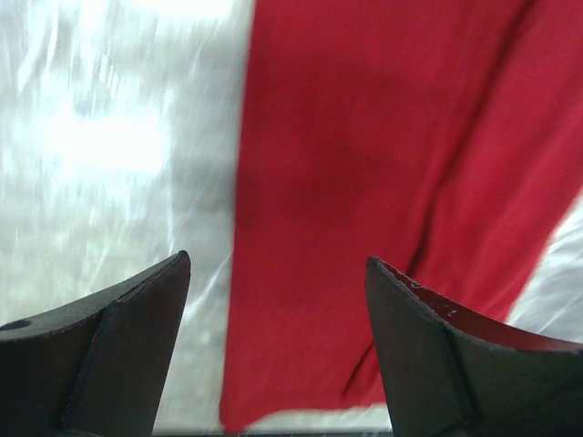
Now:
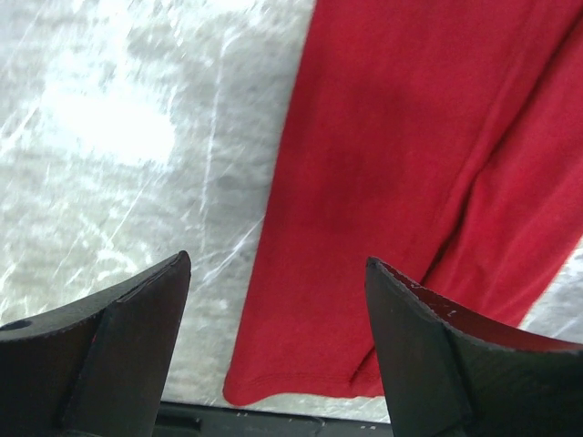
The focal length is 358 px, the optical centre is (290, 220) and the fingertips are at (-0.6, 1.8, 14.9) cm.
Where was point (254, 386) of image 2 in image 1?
[249, 407]
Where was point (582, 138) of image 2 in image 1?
[543, 137]
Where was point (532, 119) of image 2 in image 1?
[488, 124]
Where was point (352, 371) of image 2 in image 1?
[345, 383]
